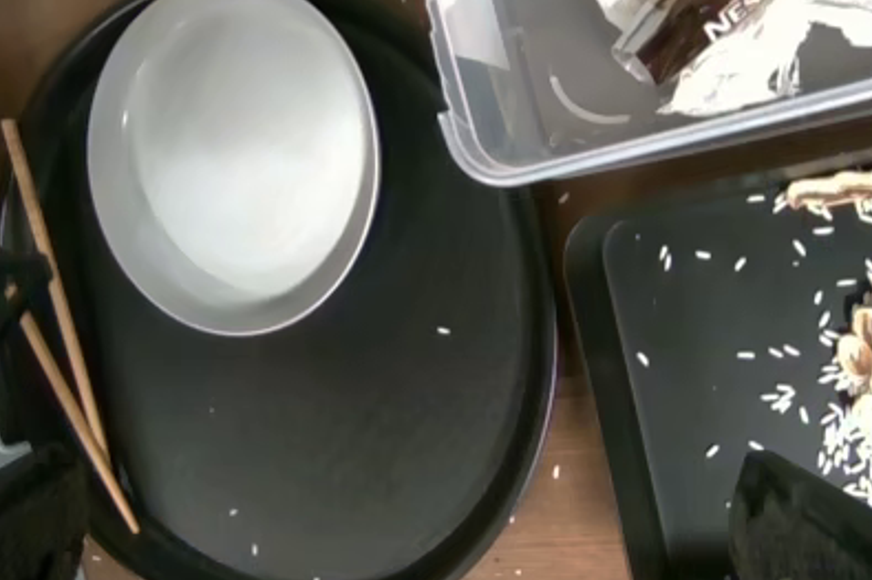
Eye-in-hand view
The bowl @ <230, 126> is on the left or the right of the end effector?
Answer: left
The shallow black tray @ <349, 426> is on the left or the right of the end effector?
Answer: left
How far ahead along the tool axis is the bowl from the TCP in centimeters?
Answer: about 30.7 cm
10 cm forward along the gripper axis — would that still leave it short of the shallow black tray @ <349, 426>? Reply YES or NO.
Answer: YES
